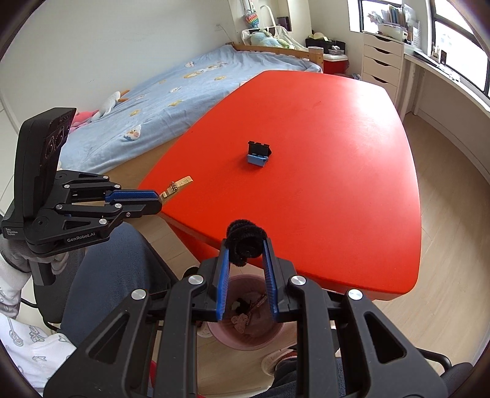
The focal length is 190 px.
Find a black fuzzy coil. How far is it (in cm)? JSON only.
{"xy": [245, 237], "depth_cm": 11.4}
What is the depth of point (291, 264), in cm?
9.6
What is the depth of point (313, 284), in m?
0.074
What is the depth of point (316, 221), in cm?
23.9
